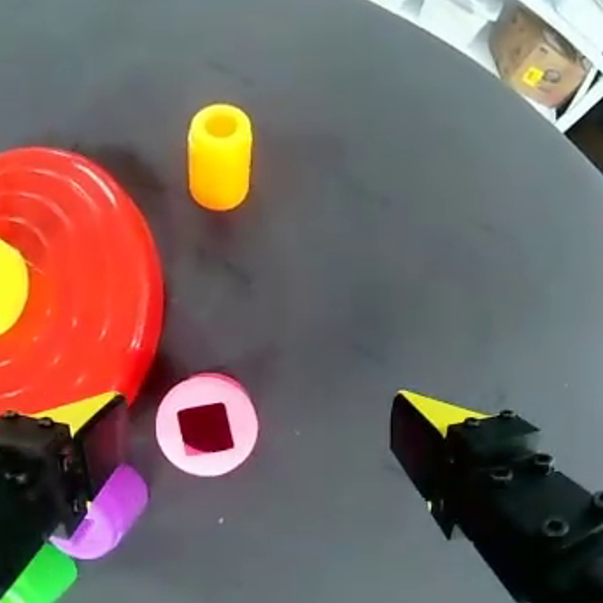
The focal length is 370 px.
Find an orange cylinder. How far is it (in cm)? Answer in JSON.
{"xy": [219, 135], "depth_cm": 15.9}
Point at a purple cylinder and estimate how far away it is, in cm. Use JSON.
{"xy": [118, 503], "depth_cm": 11.4}
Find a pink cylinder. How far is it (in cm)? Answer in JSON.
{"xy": [209, 416], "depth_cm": 11.6}
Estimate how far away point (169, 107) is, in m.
0.210
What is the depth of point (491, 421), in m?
0.075
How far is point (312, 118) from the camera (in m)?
0.221
